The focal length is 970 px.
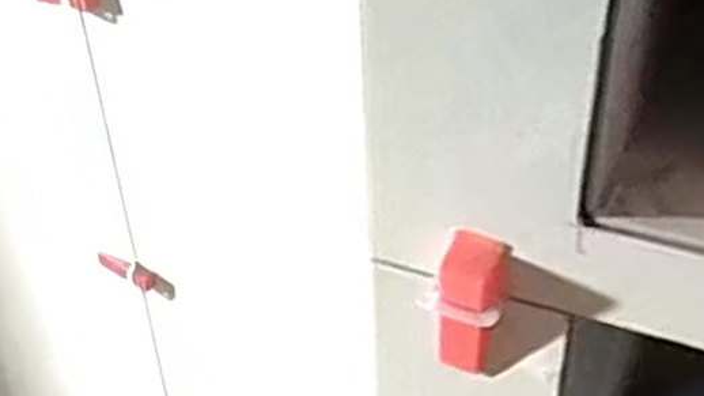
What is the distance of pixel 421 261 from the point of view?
1.244ft

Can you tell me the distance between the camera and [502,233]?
0.356 meters

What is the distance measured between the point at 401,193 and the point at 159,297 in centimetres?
69.5

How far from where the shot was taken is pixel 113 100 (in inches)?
34.49

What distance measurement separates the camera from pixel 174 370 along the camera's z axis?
1082 mm

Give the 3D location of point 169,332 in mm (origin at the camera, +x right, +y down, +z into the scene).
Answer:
(-201, 148, 1049)

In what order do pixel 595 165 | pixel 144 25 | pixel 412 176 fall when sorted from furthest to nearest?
pixel 144 25 → pixel 412 176 → pixel 595 165

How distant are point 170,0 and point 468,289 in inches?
19.62

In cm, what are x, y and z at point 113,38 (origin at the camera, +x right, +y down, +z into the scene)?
(-20.6, -13.7, 82.7)

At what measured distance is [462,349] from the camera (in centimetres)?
39.2

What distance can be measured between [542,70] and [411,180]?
7.0 centimetres

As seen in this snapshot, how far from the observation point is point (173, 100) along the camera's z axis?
0.862 meters

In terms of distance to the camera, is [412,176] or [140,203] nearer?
[412,176]

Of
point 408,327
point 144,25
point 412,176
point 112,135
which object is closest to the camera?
point 412,176

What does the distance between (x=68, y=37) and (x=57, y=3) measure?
0.043 meters

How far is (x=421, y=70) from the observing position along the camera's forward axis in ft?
1.084

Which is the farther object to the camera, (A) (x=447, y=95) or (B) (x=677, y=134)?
(B) (x=677, y=134)

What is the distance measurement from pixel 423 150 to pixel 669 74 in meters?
0.104

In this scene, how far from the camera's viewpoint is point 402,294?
1.287 ft

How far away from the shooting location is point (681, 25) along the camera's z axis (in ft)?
1.205

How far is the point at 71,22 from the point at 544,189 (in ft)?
2.000

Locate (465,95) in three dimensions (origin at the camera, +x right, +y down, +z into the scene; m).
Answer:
(0.038, -0.034, 0.329)

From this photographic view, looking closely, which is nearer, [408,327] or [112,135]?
[408,327]
